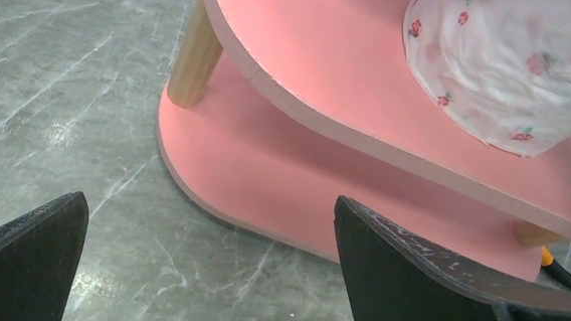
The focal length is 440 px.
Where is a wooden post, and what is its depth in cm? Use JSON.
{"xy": [200, 51], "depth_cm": 30.2}
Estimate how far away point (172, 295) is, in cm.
33.5
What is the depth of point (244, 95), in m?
0.389
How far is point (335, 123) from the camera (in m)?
0.197
